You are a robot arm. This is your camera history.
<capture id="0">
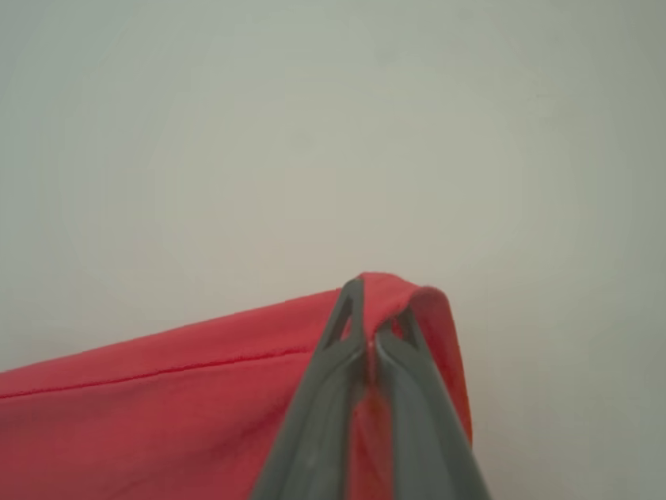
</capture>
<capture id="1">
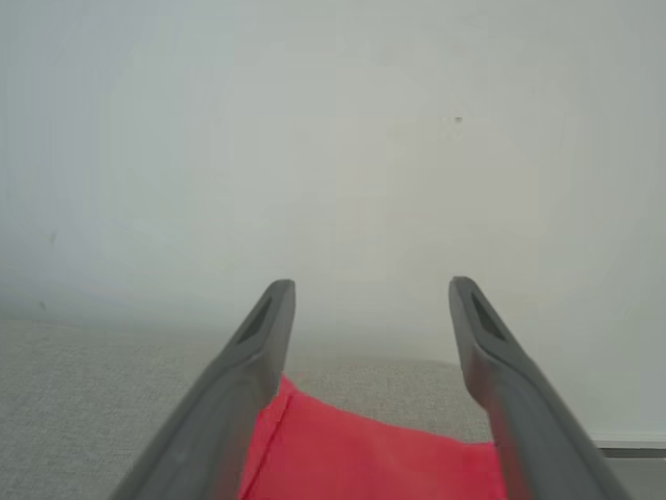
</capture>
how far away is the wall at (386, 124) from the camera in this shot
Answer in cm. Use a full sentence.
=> In camera coordinates, the wall at (386, 124) has a depth of 37.0 centimetres.
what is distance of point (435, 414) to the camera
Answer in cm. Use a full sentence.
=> The camera depth at point (435, 414) is 31.3 centimetres.
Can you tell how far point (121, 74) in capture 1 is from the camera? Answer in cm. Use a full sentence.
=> Relative to the camera, point (121, 74) in capture 1 sits at a depth of 36.2 centimetres.
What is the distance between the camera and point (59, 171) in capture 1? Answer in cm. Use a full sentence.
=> Relative to the camera, point (59, 171) in capture 1 sits at a depth of 39.9 centimetres.
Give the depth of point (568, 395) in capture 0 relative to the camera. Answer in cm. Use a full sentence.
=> The camera is separated from point (568, 395) in capture 0 by 24.6 centimetres.
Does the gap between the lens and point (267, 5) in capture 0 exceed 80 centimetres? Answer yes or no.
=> no
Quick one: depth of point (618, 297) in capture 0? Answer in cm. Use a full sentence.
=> From where the picture was taken, point (618, 297) in capture 0 is about 23.8 centimetres away.
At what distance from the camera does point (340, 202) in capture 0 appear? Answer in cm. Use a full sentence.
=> The camera sees point (340, 202) in capture 0 at a depth of 33.7 centimetres.
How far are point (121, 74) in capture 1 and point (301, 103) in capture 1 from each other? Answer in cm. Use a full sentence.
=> A straight line from point (121, 74) in capture 1 to point (301, 103) in capture 1 would be 15.0 centimetres long.
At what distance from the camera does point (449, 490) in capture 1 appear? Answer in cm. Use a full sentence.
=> The camera depth at point (449, 490) in capture 1 is 22.1 centimetres.
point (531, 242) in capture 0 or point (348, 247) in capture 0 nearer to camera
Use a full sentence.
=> Between point (531, 242) in capture 0 and point (348, 247) in capture 0, the one more in the foreground is point (531, 242) in capture 0.
